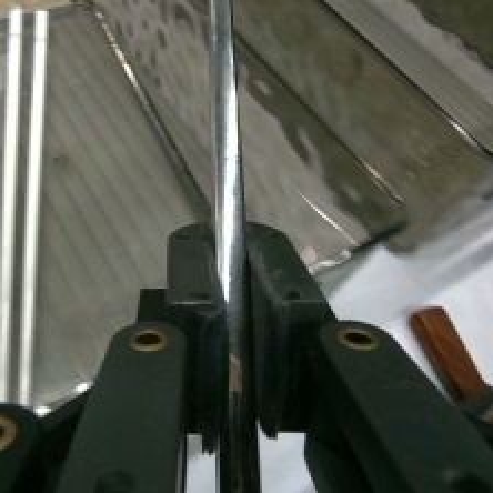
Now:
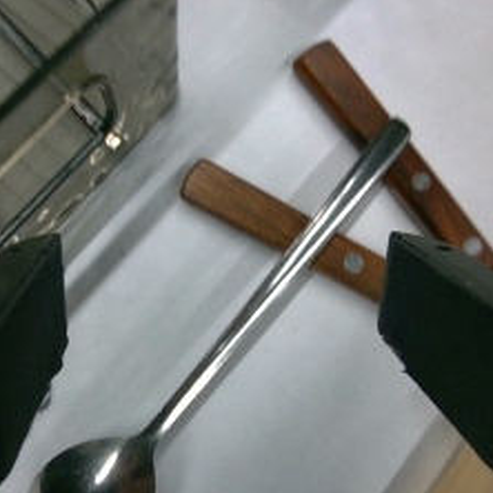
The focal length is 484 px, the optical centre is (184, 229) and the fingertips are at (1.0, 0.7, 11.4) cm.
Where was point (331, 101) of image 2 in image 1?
[438, 353]
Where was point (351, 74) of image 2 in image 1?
[457, 339]
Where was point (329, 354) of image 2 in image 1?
out of view
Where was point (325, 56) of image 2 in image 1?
[437, 319]
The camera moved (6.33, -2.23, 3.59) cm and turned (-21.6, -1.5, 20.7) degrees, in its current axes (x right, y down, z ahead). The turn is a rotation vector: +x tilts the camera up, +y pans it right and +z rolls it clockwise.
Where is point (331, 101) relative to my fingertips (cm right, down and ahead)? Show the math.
Match in image 1: (438, 353)
Lens distortion: small
Without the rotation = (438, 353) rotated by (21.6, 1.5, -20.7) degrees = (452, 69)
Shift in x = 452 - 331 = 121 px
Pixels from centre = 452 - 184 = 268 px
Depth = (focal length × move right - pixels from centre × move ahead) / shift = (484 × 6.33 - 268 × 3.59) / 121 = (3063.72 - 962.12) / 121 = 2101.6 / 121 = 17.4 cm
Right of the camera = (x - centre x) × depth / focal length = (331 - 184) × 17.4 / 484 = 5.3 cm
Down from the camera = (y - centre y) × depth / focal length = (101 - 229) × 17.4 / 484 = -4.6 cm
Offset = (right, down, depth) - fingertips = (5.3, -4.6, 17.4) - (1.0, 0.7, 11.4) = (4.3, -5.3, 6.0) cm
Between the fingers? no
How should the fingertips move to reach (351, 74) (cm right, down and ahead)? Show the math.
Match in image 1: (457, 339)
Lens distortion: small
Without the rotation = (457, 339) rotated by (21.6, 1.5, -20.7) degrees = (469, 48)
Shift in x = 469 - 351 = 118 px
Pixels from centre = 469 - 184 = 285 px
Depth = (focal length × move right - pixels from centre × move ahead) / shift = (484 × 6.33 - 285 × 3.59) / 118 = (3063.72 - 1023.15) / 118 = 2040.57 / 118 = 17.3 cm
Right of the camera = (x - centre x) × depth / focal length = (351 - 184) × 17.3 / 484 = 6.0 cm
Down from the camera = (y - centre y) × depth / focal length = (74 - 229) × 17.3 / 484 = -5.5 cm
Offset = (right, down, depth) - fingertips = (6.0, -5.5, 17.3) - (1.0, 0.7, 11.4) = (5.0, -6.2, 5.9) cm
Between the fingers? no
